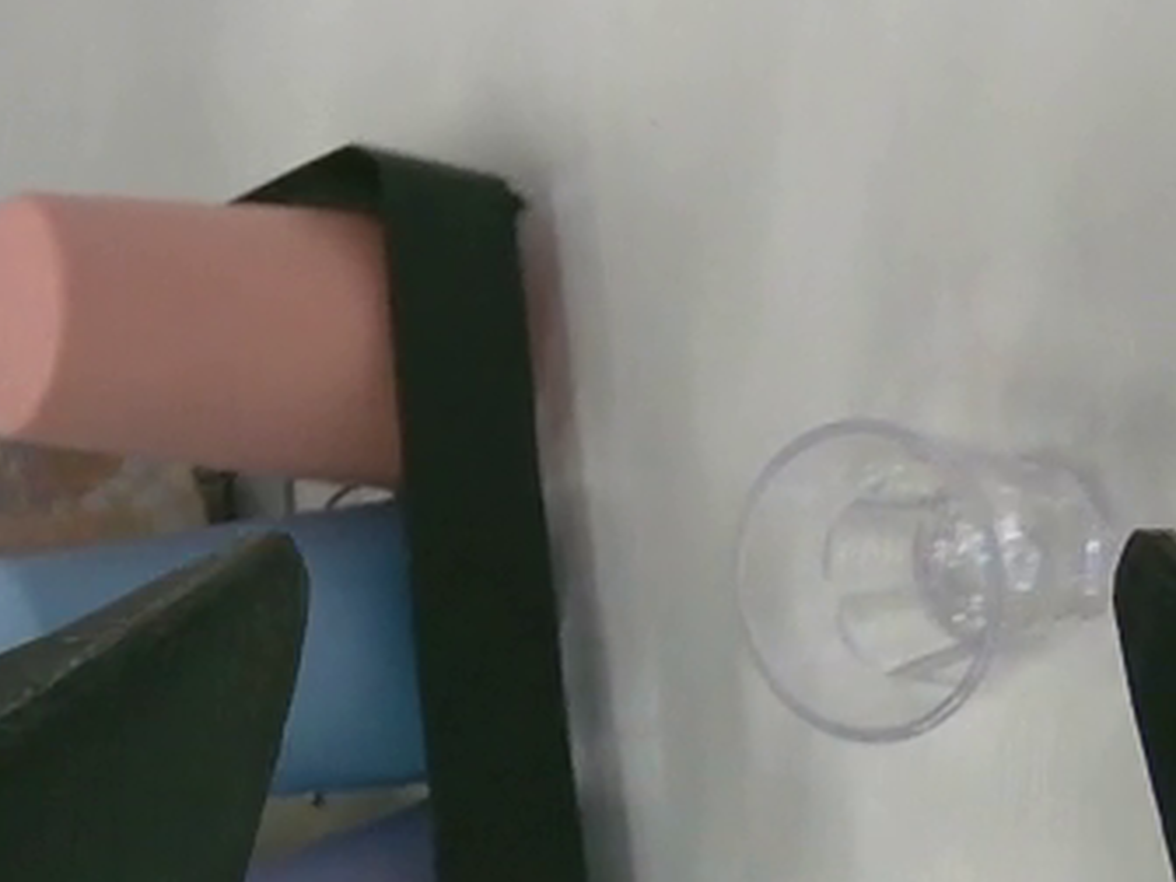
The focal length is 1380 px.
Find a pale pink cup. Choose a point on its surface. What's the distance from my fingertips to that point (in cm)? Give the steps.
Where the fingertips would meet: pixel (707, 555), depth ≈ 14.9 cm
Pale pink cup: pixel (218, 337), depth ≈ 34.0 cm
Ahead = object depth − fingertip depth = 34.0 − 14.9 = 19.1 cm
Right of the fingertips ≈ -12.6 cm
Down from the fingertips ≈ -2.8 cm
Total distance = √(ahead² + right² + down²) = √(19.1² + (-12.6)² + (-2.8)²) = 23.1 cm
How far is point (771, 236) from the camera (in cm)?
37.8
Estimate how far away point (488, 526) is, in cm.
37.5
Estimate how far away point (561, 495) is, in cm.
42.4
